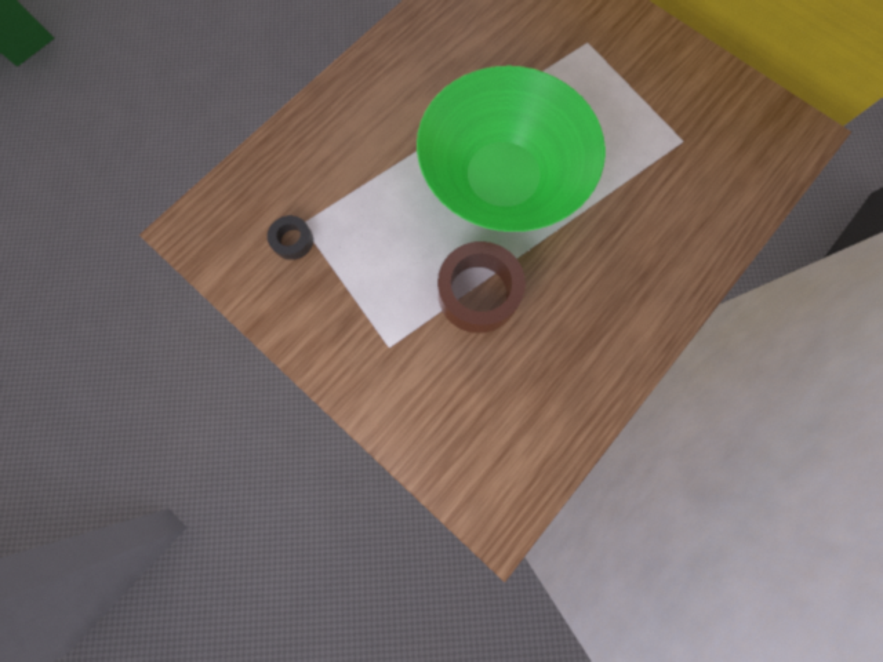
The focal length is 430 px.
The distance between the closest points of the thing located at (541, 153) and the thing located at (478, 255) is 0.02 m.
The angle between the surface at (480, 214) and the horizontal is 43 degrees.
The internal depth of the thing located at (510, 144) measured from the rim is 0.06 m.
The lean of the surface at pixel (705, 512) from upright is 0 degrees.
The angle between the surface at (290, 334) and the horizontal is 0 degrees.
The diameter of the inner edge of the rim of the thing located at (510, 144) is 0.24 m.
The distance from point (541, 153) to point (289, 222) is 0.36 m.
